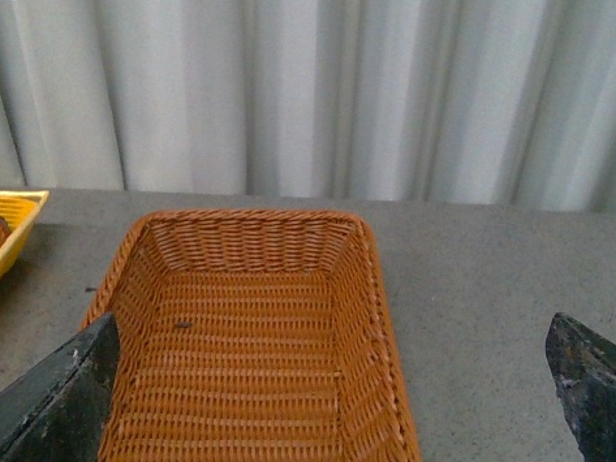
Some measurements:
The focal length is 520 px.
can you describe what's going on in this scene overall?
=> a brown woven basket with nothing in it sits on a gray speckled surface, with a pale paneled or draped backdrop behind it. part of a yellow container with something brownish in it shows at the left edge. dark textured gripper fingers poke in from both sides at the bottom.
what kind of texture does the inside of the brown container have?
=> it has a woven, wicker-like texture.
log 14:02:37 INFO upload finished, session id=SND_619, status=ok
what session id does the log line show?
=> the session id is SND_619.
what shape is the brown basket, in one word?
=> rectangular
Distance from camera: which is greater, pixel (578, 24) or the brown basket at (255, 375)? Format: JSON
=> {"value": "pixel (578, 24)"}
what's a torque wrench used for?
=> it's used to tighten bolts or nuts to a specific torque.
